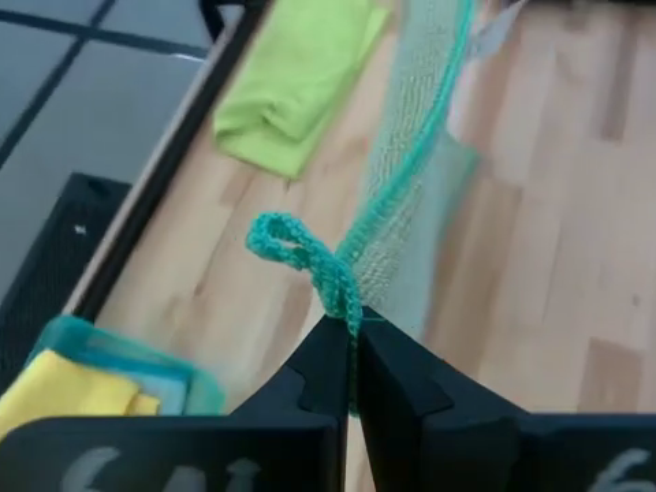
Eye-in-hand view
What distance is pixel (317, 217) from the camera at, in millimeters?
It's roughly 506 mm from the lens.
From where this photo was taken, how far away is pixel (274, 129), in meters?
I'd say 0.558 m.
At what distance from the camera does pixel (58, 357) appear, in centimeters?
I'd say 40.1 cm.
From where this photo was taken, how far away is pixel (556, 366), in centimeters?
Estimated at 41.7 cm.
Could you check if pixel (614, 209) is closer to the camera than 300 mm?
no
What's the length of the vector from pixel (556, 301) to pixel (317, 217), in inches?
They're about 10.2 in apart.
